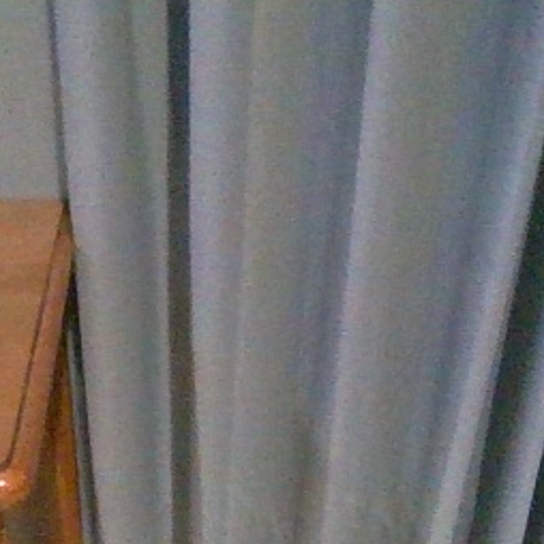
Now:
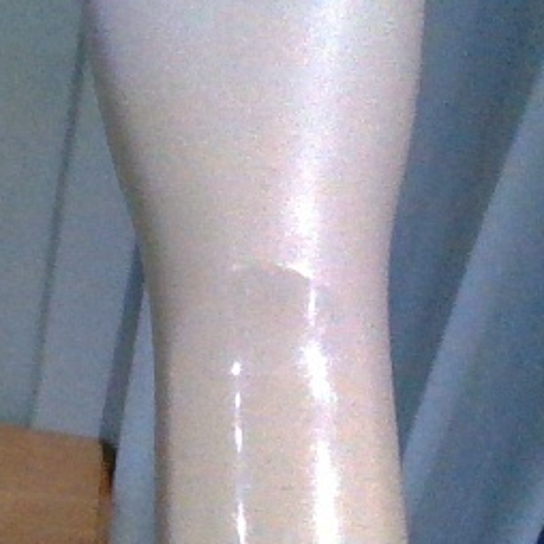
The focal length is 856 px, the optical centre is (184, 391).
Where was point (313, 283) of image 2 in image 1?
out of view
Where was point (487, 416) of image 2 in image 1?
[447, 93]
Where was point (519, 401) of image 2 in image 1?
[480, 71]
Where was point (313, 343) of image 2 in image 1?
out of view
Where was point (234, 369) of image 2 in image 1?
out of view
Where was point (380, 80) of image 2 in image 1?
out of view
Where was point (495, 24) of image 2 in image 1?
out of view
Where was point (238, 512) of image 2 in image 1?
out of view
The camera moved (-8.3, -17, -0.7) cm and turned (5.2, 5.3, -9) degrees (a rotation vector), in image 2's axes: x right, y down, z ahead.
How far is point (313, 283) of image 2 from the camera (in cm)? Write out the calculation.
Match in image 1: out of view, so can't triangulate
Depth ≈ 7.6 cm
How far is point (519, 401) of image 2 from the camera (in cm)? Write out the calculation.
Match in image 1: (480, 71)
Lens distortion: small
Corrected for the turn = (480, 71) rotated by (-5.2, -5.3, 9) degrees = (425, 205)
Shift in y = 205 - 401 = -196 px
Pixels from centre = 205 - 391 = -186 px
Depth = (focal length * move down - pixels from centre * move ahead) / shift = (856 * (-17) - (-186) * (-0.7)) / (-196) = (-14552 - 130.2) / (-196) = -14682.2 / (-196) = 74.9 cm
